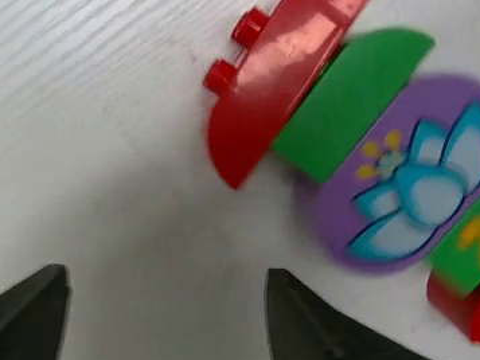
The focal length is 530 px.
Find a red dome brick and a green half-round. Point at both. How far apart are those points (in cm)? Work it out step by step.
Red dome brick: pixel (281, 61), depth ≈ 13.8 cm
Green half-round: pixel (355, 94), depth ≈ 14.0 cm
Gap in the image plane ≈ 2.2 cm
Depth gap = 14.0 - 13.8 = 0.2 cm
Straight-line distance = √(gap in the image plane² + depth gap²) = √(2.2² + 0.2²) = 2.2 cm
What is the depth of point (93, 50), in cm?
16.6
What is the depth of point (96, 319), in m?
0.193
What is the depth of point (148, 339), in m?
0.196
